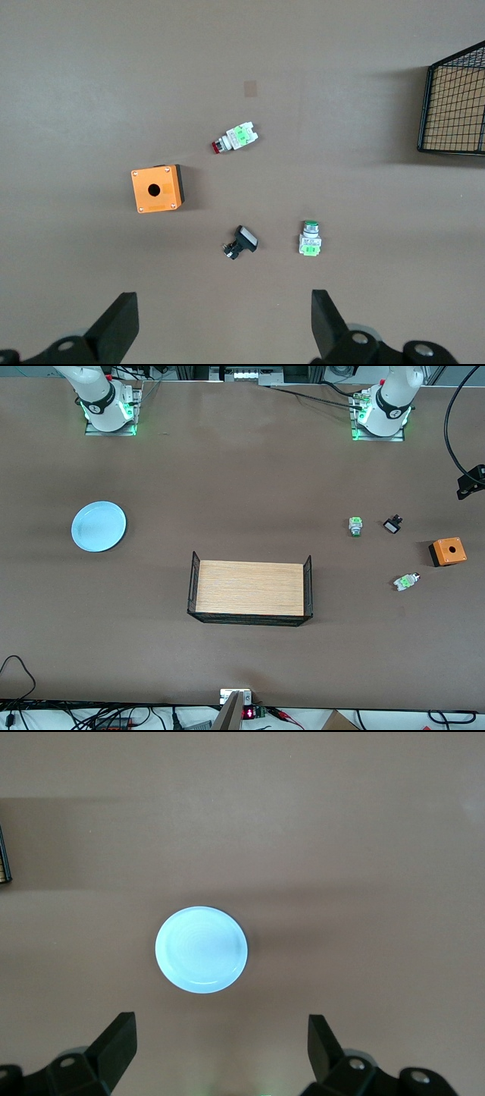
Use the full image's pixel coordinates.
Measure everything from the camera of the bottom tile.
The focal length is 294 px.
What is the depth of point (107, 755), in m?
0.528
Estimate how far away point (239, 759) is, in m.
0.528
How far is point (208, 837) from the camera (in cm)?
56.0
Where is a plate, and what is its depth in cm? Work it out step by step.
Pixel: (201, 950)
Edge pixels: (155, 949), (248, 949)
Size in the image = 248 - 155 = 93 px
True size ≈ 18.9 cm
Depth = focal length × true size / size in the image = 294 × 18.9 / 93 = 59.7 cm
